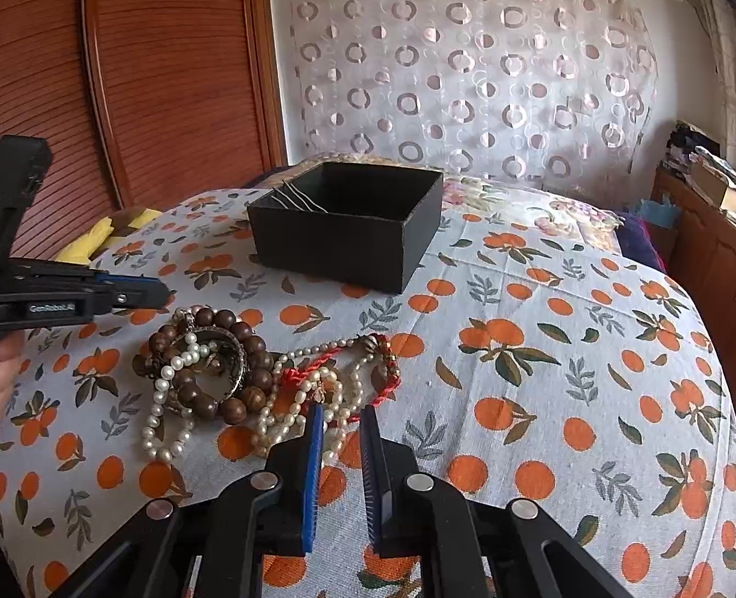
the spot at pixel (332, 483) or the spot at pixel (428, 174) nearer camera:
the spot at pixel (332, 483)
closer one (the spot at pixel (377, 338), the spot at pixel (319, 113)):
the spot at pixel (377, 338)
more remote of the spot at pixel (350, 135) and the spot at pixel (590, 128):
the spot at pixel (350, 135)
